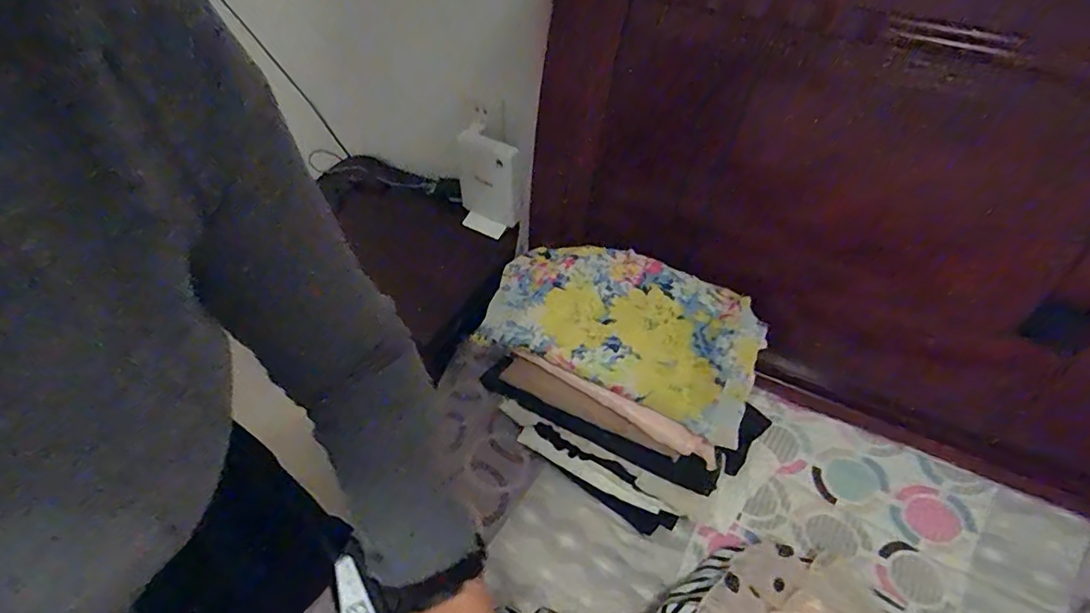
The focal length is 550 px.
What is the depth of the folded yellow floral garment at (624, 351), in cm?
68.9
